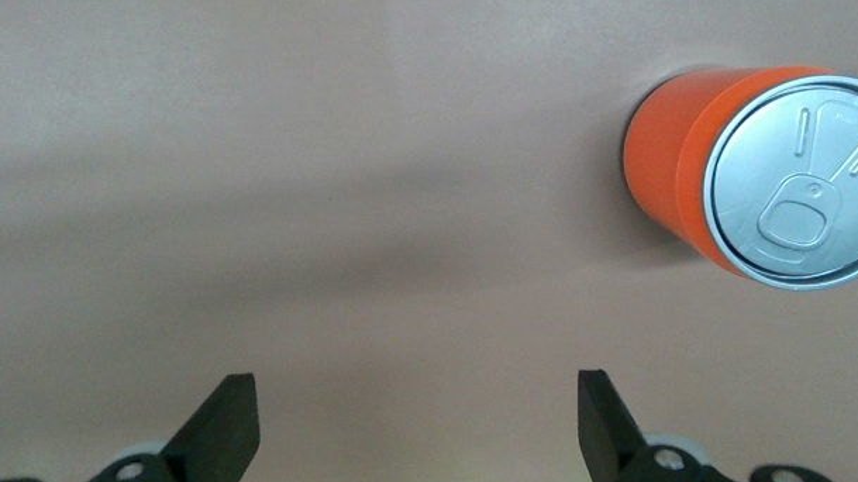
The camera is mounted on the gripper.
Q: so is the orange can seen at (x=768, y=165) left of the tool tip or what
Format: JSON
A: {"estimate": false}
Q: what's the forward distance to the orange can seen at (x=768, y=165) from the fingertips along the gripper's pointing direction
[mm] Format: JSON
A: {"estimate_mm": 252}
